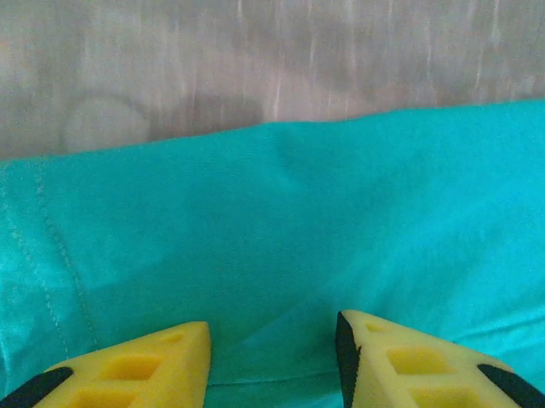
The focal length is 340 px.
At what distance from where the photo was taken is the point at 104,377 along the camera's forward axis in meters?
0.065

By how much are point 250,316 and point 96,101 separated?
69 millimetres

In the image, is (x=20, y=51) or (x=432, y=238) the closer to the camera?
(x=20, y=51)

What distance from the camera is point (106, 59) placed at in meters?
0.079

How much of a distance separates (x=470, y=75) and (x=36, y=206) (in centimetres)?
12.2

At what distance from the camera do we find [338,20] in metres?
0.087

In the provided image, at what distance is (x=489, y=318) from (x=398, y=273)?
36 mm

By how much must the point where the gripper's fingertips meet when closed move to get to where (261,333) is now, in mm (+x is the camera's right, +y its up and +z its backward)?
(-3, -2, -1)

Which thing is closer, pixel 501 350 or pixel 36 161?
pixel 36 161

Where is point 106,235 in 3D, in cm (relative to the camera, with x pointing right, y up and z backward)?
(-4.0, -0.8, -8.3)

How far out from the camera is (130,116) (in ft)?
0.271

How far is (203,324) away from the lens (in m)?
0.086

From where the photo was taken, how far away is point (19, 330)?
3.27 inches

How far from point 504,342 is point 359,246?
63 mm

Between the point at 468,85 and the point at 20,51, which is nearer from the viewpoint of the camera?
the point at 20,51

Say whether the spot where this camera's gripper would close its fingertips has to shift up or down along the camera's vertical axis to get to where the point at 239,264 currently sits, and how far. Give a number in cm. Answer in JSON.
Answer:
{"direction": "up", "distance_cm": 1.8}

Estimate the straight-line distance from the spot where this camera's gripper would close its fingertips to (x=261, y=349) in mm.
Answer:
8

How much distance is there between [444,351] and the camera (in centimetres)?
6.8

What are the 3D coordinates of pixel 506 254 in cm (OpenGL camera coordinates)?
(7.5, -1.6, -10.5)

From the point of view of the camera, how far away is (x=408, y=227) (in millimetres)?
98

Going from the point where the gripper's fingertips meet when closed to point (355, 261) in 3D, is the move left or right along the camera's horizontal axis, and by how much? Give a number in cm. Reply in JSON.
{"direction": "right", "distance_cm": 2.4}

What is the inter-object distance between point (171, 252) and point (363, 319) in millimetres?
52

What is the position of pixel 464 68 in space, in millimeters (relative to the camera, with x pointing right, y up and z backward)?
(57, 39, -96)

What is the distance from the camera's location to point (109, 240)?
8.3 cm
